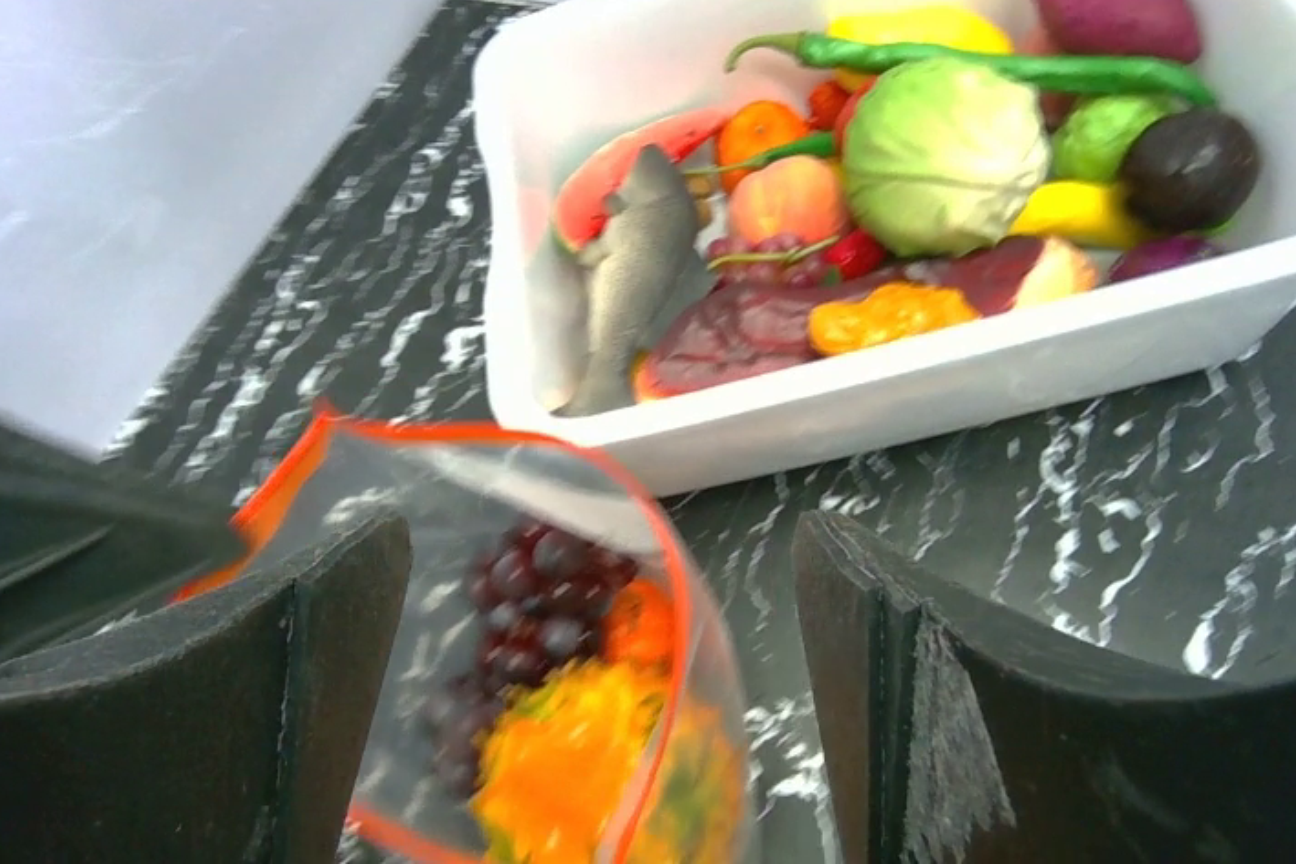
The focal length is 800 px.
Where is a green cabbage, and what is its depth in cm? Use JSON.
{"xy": [945, 159], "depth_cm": 37.1}
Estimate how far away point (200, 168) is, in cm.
68.3
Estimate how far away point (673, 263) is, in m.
0.463
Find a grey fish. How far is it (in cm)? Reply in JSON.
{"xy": [649, 278], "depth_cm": 45.7}
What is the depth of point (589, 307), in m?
0.468
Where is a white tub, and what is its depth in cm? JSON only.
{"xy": [605, 61], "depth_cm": 52.0}
